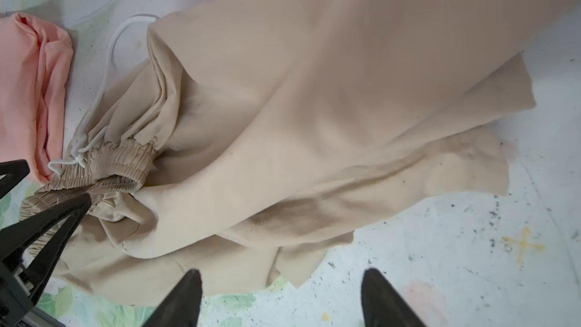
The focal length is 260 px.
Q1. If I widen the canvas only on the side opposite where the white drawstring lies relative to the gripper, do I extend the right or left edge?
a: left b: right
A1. b

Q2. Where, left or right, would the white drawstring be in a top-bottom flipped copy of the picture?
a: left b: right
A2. a

